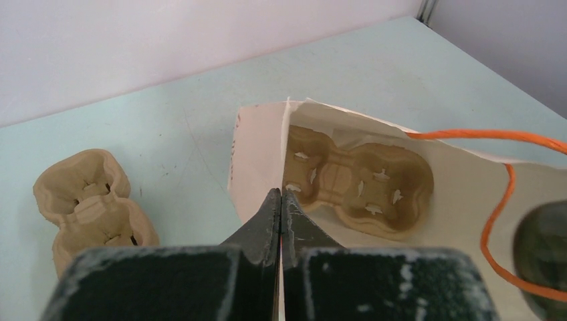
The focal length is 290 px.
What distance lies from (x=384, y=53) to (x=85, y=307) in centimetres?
76.4

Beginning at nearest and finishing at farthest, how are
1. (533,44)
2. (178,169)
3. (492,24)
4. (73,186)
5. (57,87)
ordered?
(73,186), (178,169), (57,87), (533,44), (492,24)

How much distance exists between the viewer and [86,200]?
1.229 ft

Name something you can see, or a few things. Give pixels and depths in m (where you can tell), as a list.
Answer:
- spare carrier [93,204]: 0.371 m
- cup carrier [362,181]

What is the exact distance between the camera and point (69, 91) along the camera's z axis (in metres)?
0.56

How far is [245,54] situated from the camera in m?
0.67

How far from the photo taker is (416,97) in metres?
0.60

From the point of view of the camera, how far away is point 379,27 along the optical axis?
766 millimetres

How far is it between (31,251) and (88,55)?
1.140 feet

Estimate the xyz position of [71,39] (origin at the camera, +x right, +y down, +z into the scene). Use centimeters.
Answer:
(-37.6, -21.4, 50.0)

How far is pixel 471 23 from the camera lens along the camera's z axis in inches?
28.57

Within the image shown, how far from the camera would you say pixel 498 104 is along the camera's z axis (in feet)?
1.92

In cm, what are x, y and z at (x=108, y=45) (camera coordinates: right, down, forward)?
(-33.0, -21.7, 53.3)

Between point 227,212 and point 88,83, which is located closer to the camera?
point 227,212

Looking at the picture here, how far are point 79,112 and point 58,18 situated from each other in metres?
0.18

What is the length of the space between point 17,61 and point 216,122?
0.35 metres

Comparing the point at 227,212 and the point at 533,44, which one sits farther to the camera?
the point at 533,44

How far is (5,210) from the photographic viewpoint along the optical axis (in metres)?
0.45
